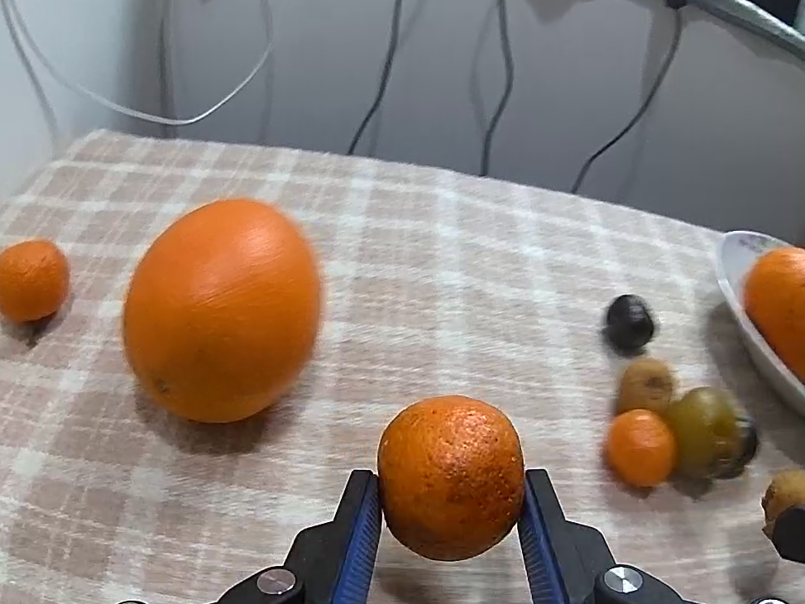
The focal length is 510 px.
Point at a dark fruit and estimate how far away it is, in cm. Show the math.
Pixel: (631, 328)
Edge pixels: (610, 305), (647, 342)
Apparent size = sqrt((647 - 610)^2 + (342 - 305)^2) = 52 px
Physical size: about 2.4 cm
Depth = focal length * physical size / apparent size = 510 * 2.4 / 52 = 23.5 cm
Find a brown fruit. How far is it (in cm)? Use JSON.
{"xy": [645, 384], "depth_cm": 18.9}
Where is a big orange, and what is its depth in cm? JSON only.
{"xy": [801, 306], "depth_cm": 19.5}
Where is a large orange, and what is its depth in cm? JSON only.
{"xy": [222, 306], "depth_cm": 12.7}
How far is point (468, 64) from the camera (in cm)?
42.4
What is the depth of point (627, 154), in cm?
49.8
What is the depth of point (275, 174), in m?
0.268
